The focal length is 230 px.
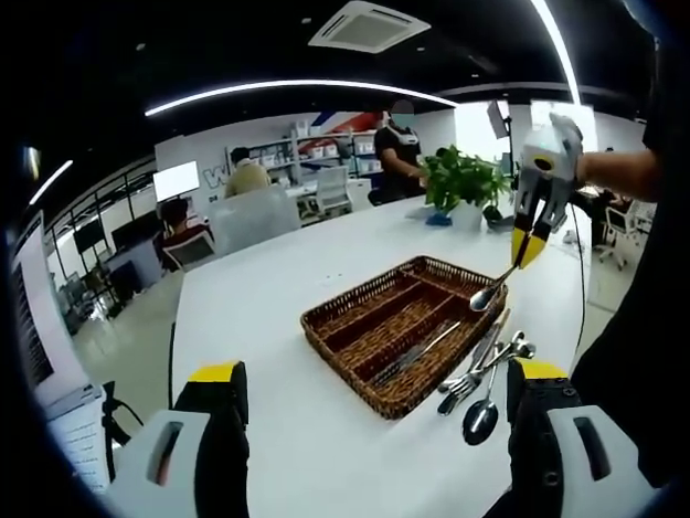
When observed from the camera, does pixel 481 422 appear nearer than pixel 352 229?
Yes

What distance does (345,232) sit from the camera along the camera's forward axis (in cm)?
103.0

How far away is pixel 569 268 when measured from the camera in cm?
45.0

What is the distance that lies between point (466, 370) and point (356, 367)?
0.568 ft

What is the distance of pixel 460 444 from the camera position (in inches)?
7.56

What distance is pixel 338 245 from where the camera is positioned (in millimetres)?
883

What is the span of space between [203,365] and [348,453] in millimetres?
345

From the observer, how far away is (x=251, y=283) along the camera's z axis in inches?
27.79

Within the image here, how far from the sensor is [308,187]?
323.6 centimetres

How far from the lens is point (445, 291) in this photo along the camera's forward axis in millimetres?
426

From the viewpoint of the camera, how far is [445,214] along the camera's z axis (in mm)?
926

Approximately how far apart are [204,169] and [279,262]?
198.46 inches

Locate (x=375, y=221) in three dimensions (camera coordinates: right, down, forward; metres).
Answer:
(0.149, -0.183, 1.121)

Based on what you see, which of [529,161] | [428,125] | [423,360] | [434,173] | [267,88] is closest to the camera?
[529,161]

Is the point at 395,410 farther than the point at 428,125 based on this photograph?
No

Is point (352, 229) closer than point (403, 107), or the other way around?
point (352, 229)

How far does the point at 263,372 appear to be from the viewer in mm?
364

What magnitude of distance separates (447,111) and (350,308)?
6.344 meters

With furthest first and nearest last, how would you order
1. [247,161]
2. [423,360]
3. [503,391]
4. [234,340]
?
[247,161]
[234,340]
[423,360]
[503,391]

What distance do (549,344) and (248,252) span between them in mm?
1104

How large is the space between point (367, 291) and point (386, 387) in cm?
23.6

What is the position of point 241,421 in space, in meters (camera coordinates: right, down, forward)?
(-0.045, 0.065, 0.072)

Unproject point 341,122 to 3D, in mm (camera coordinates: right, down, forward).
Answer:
(-164, -3494, 5249)
